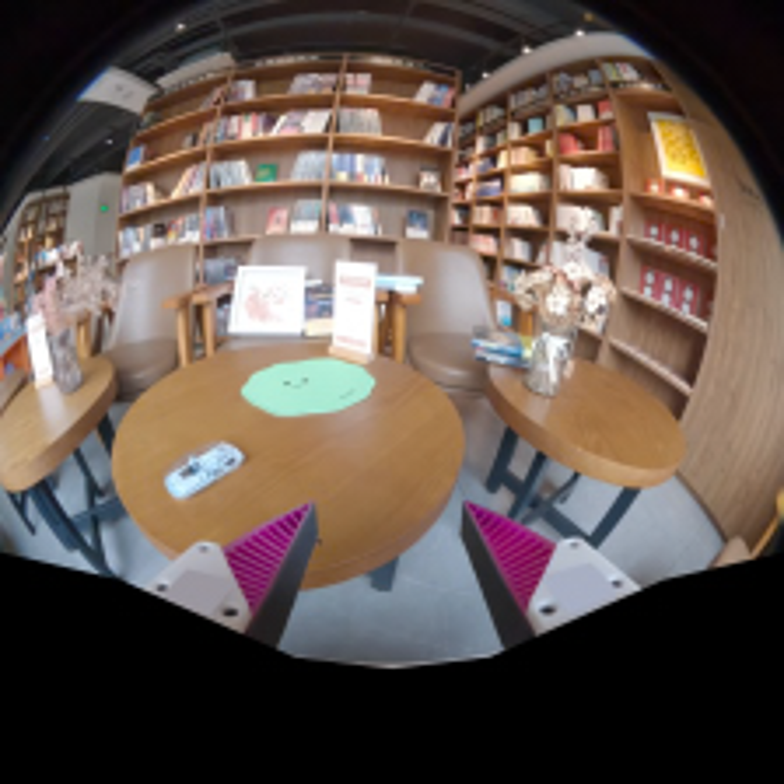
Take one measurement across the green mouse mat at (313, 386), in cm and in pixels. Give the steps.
Physical size ~ 24.6 cm
Endpoints: (242, 394), (371, 380)
Size in pixels = sqrt((371 - 242)**2 + (394 - 380)**2) = 130 px
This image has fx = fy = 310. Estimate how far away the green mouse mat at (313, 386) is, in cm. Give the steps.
Distance from the camera = focal length * physical size / size in pixels = 310 * 24.6 / 130 = 58.7 cm
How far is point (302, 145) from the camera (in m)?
1.584
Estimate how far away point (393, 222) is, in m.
2.143
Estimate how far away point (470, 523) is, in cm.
13.6
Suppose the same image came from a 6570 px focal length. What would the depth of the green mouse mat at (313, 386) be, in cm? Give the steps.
Distance from the camera = focal length * physical size / size in pixels = 6570 * 24.6 / 130 = 1243.2 cm
